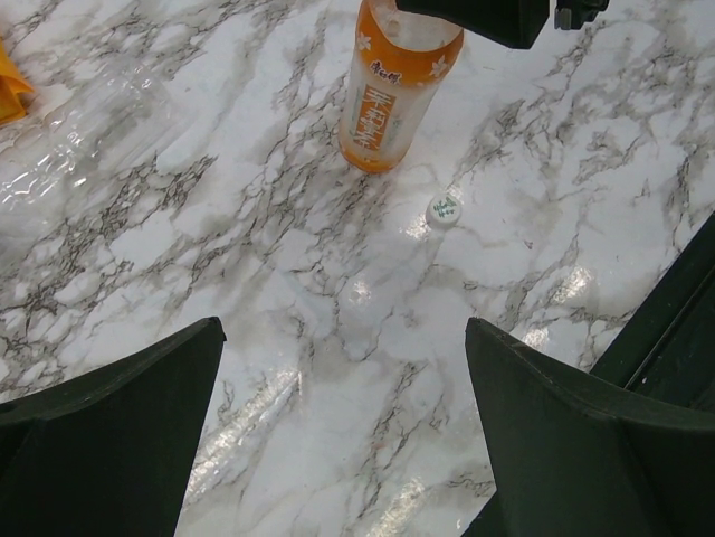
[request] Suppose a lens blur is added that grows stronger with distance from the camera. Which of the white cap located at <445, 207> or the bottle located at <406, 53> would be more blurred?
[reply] the white cap
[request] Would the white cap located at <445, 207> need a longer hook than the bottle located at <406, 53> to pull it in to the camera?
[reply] yes
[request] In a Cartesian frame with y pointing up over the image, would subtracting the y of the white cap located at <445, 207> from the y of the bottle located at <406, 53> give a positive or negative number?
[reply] positive
